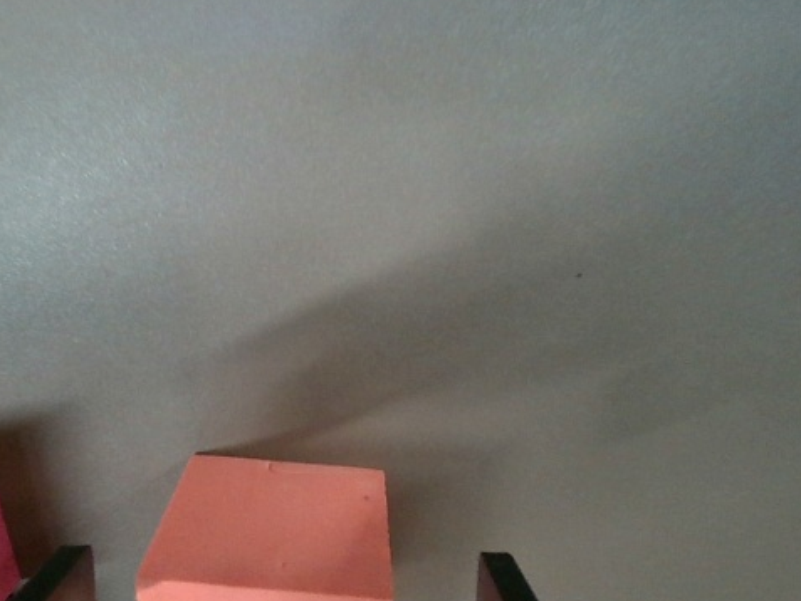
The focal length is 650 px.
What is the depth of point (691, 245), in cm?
18.0
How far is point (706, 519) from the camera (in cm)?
20.9
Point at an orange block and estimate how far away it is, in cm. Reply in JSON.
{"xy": [264, 586], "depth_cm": 15.6}
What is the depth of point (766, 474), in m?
0.202
